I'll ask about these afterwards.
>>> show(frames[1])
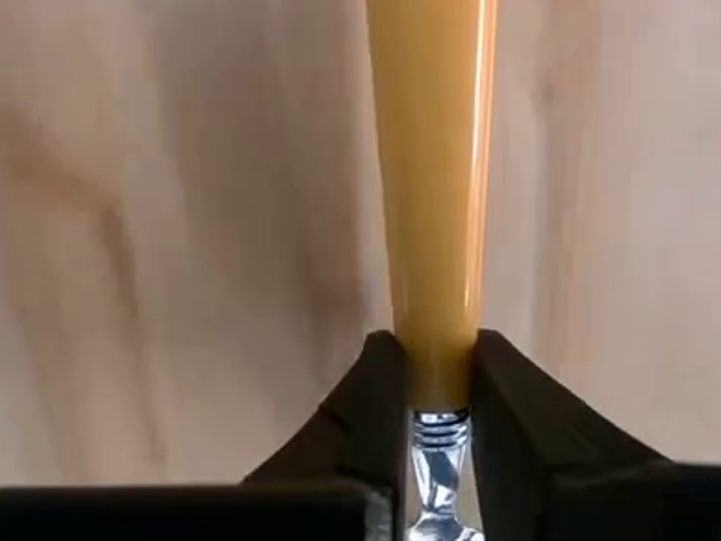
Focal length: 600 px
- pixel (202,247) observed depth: 124 millimetres
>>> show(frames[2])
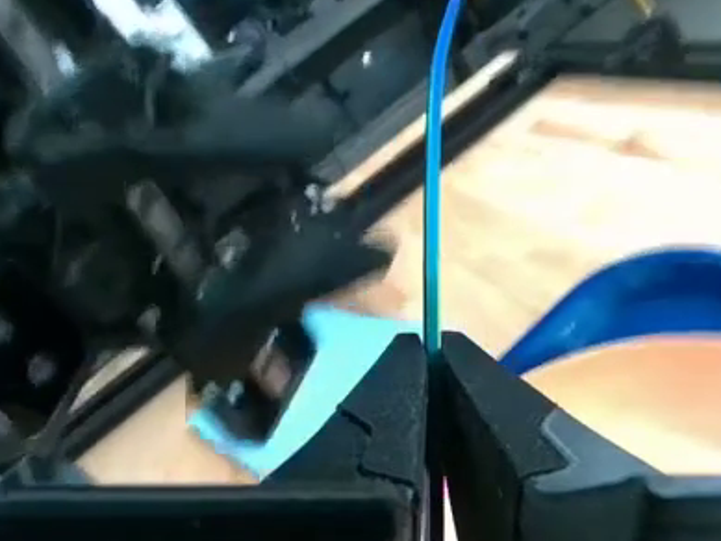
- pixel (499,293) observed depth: 458 millimetres
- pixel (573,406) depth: 323 millimetres
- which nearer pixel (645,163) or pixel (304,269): pixel (304,269)
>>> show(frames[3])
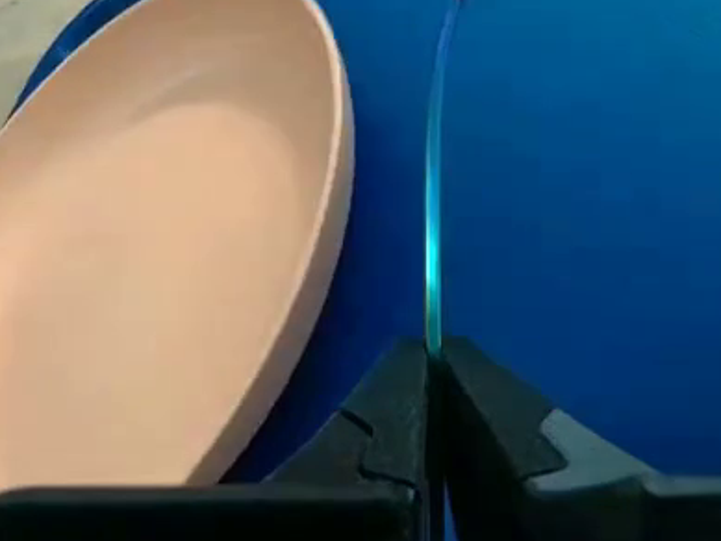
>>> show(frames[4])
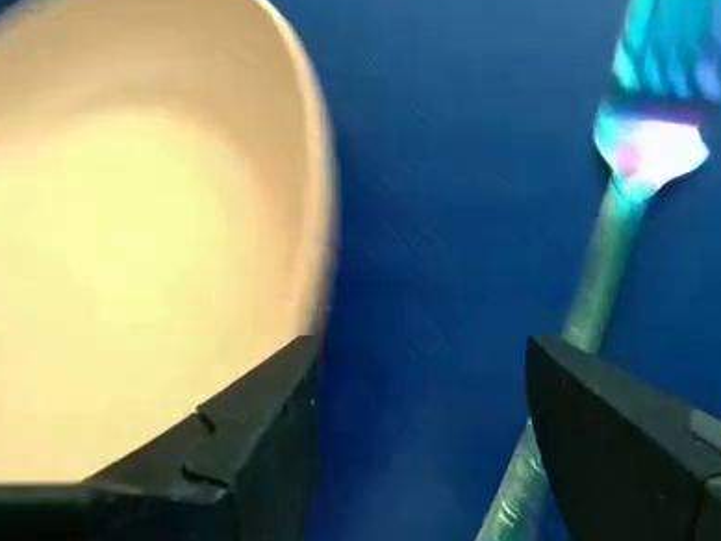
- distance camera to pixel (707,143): 152 millimetres
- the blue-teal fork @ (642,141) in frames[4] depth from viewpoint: 160 millimetres
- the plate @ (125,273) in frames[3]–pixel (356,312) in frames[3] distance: 116 millimetres
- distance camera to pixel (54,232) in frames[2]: 184 millimetres
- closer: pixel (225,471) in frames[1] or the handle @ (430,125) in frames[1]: the handle @ (430,125) in frames[1]
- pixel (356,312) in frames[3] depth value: 192 millimetres
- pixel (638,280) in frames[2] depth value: 369 millimetres
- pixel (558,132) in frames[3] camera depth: 179 millimetres
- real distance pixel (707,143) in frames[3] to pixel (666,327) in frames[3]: 51 millimetres
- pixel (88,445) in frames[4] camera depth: 200 millimetres
